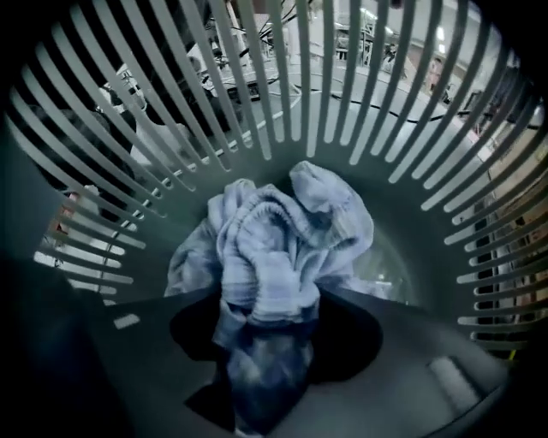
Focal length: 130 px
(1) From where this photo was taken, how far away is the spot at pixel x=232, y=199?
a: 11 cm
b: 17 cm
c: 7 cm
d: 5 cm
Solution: a
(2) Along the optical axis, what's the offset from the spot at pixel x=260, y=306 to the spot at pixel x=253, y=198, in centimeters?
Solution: 3 cm
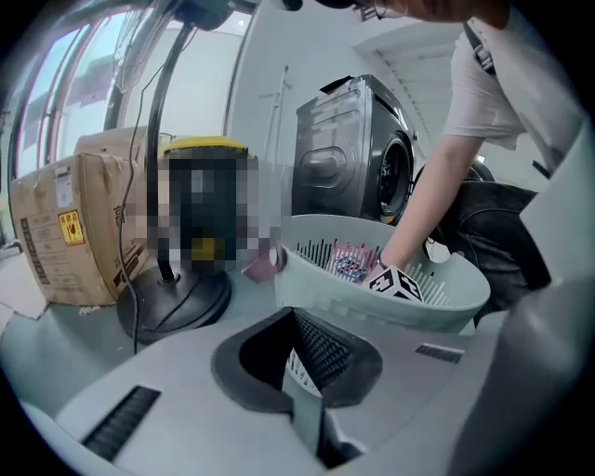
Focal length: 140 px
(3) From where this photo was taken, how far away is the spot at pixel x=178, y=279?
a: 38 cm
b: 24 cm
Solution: a
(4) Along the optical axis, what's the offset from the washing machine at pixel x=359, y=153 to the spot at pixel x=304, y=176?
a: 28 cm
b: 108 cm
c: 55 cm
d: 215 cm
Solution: a
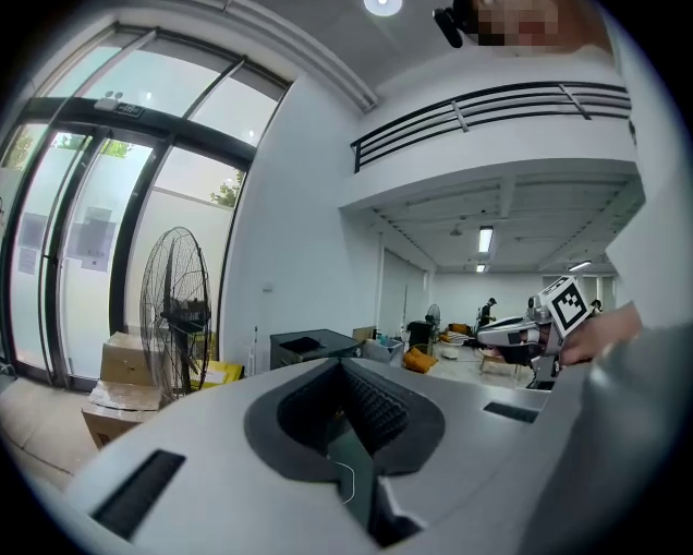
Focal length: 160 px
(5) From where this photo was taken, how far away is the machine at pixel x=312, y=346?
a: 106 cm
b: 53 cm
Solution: a
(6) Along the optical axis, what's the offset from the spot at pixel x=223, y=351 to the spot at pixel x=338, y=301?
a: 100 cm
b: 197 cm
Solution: a
